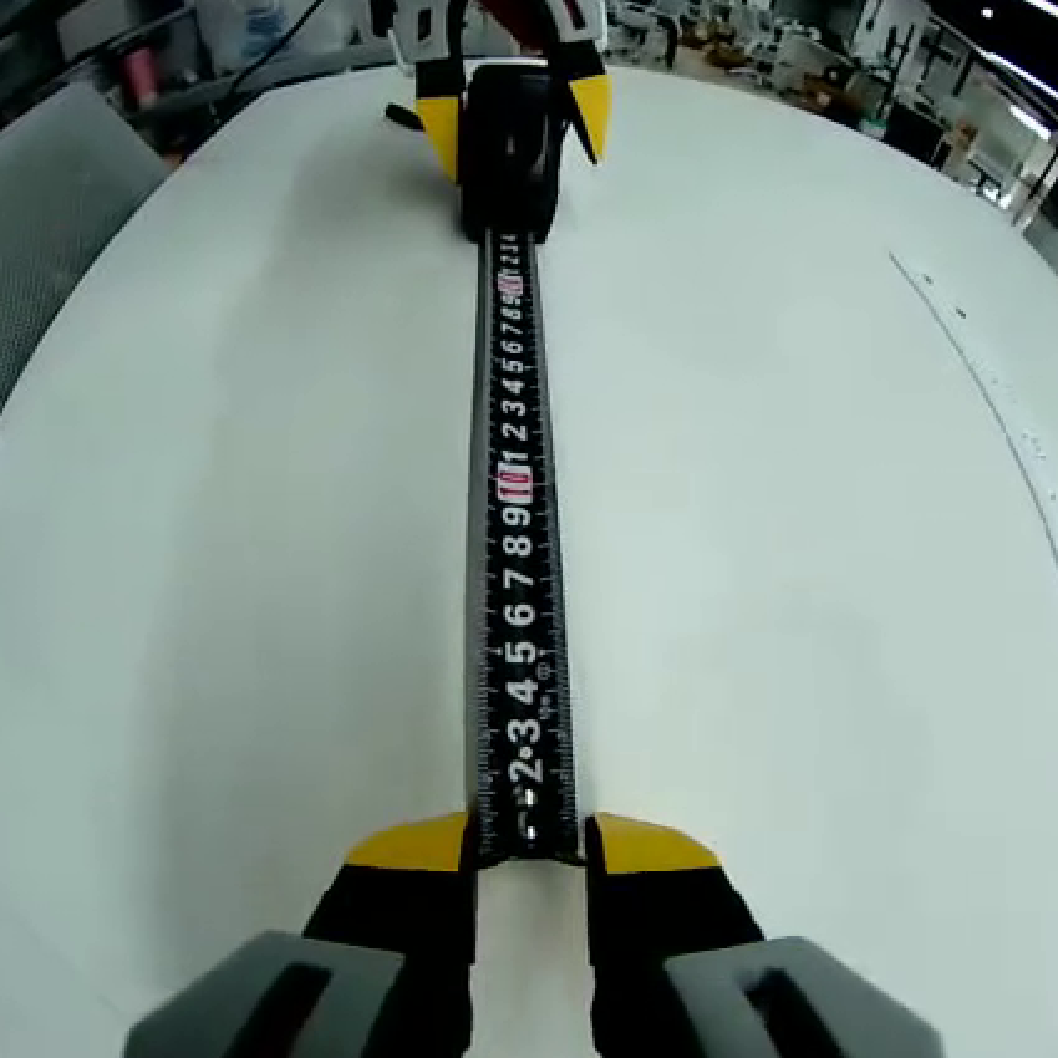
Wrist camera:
Please work out how wide the black plastic tape measure at column 524, row 782 is. Round it. Tell me briefly. -> Maybe 0.02 meters.
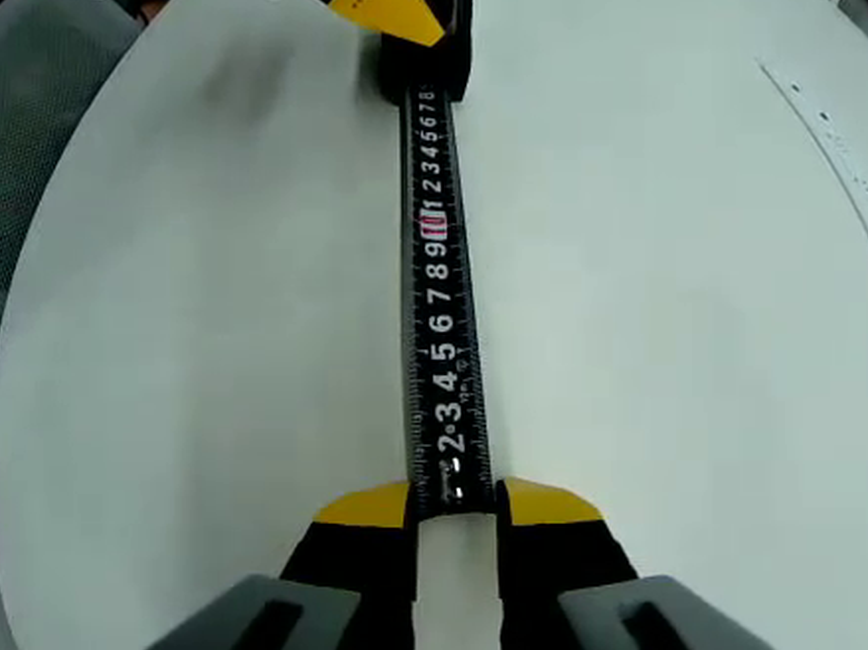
Please work out how wide the tape measure at column 451, row 479 is. Round it. Tell me briefly. -> Maybe 0.02 meters.
